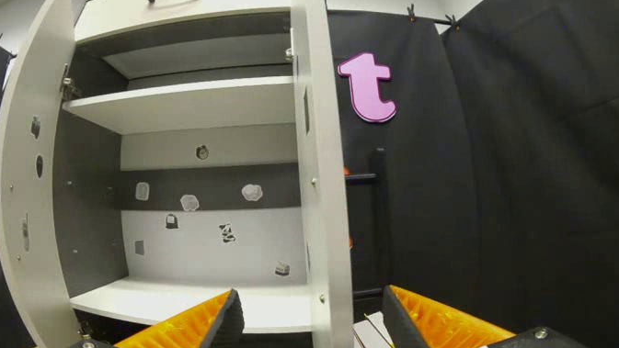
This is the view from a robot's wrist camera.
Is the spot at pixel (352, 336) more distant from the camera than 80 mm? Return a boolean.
True

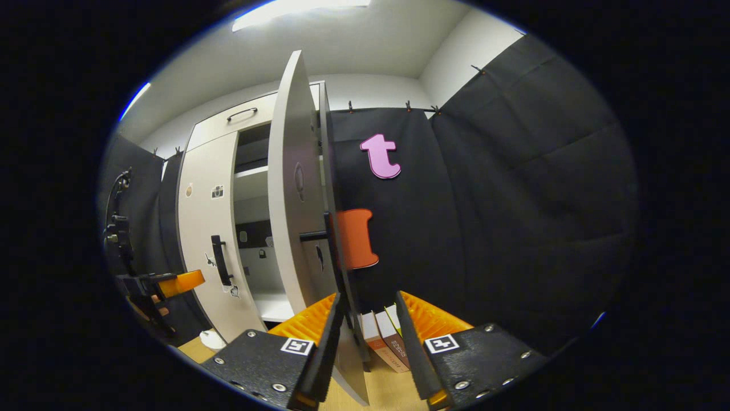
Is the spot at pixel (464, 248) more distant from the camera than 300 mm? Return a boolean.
True

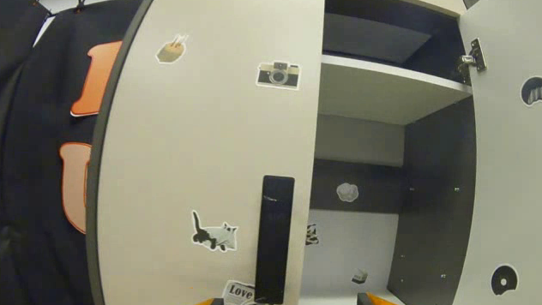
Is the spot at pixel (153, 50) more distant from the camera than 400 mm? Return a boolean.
False

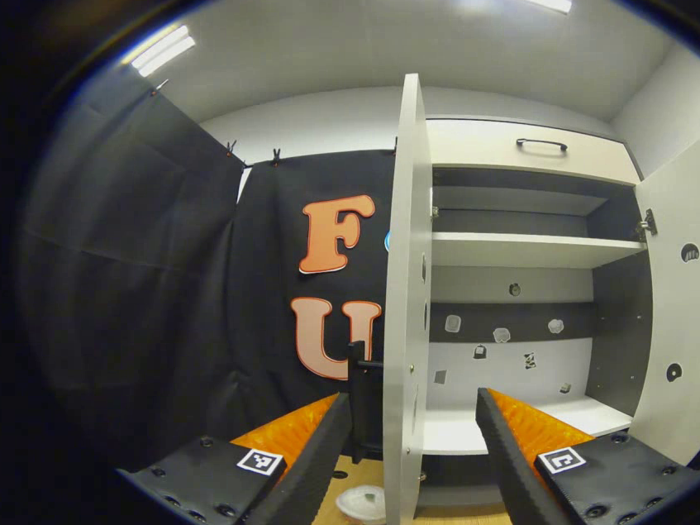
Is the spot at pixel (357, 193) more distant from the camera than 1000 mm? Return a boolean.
False

